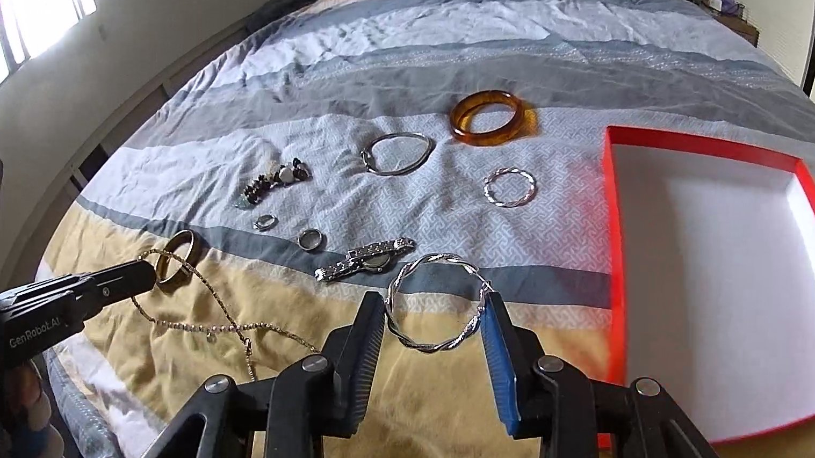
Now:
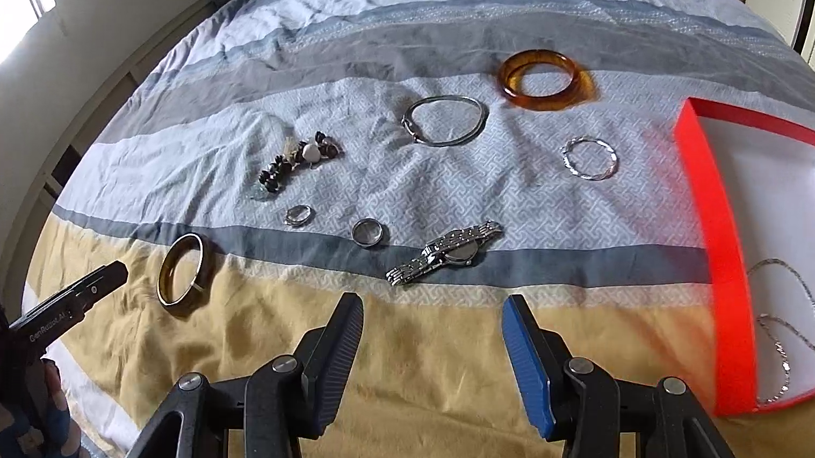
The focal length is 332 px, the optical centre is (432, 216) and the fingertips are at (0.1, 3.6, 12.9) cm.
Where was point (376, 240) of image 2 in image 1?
[316, 246]
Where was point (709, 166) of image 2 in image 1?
[614, 191]
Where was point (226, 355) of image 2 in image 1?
[191, 321]
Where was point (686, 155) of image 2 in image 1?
[607, 184]
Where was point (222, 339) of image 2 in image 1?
[191, 309]
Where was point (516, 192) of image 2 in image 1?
[430, 214]
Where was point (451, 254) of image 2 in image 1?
[367, 262]
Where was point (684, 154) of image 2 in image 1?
[606, 183]
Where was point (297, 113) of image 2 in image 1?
[286, 142]
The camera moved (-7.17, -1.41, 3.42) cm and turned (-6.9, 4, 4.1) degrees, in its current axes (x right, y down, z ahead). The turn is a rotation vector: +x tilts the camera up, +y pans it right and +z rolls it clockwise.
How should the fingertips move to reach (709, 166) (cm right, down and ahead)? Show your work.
Match in image 1: (614, 191)
Lens distortion: too large to triangulate
Depth ≈ 14.6 cm
Right of the camera ≈ 16.7 cm
Down from the camera ≈ -3.0 cm
Offset = (right, down, depth) - fingertips = (16.7, -3.0, 14.6) - (0.1, 3.6, 12.9) = (16.6, -6.6, 1.7) cm
Between the fingers? no
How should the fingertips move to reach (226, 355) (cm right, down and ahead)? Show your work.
Match in image 1: (191, 321)
Lens distortion: too large to triangulate
Depth ≈ 16.5 cm
Right of the camera ≈ -12.9 cm
Down from the camera ≈ 8.7 cm
Offset = (right, down, depth) - fingertips = (-12.9, 8.7, 16.5) - (0.1, 3.6, 12.9) = (-13.0, 5.1, 3.6) cm
Between the fingers? no
